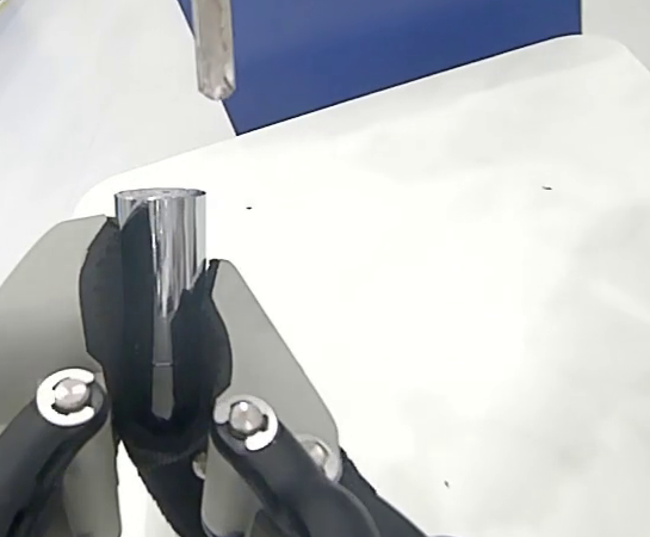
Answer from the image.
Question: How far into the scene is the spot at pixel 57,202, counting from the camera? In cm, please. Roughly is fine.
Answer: Roughly 191 cm from the viewpoint.

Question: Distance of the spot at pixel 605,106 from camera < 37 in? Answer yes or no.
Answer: Yes.

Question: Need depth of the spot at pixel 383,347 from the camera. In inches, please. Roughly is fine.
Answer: Somewhere near 17 in.

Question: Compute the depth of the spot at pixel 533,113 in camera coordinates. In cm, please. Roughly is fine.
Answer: Approximately 56 cm.

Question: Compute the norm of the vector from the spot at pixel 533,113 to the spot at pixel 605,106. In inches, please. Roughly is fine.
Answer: Approximately 2 in.

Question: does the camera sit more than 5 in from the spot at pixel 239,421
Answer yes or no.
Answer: No.

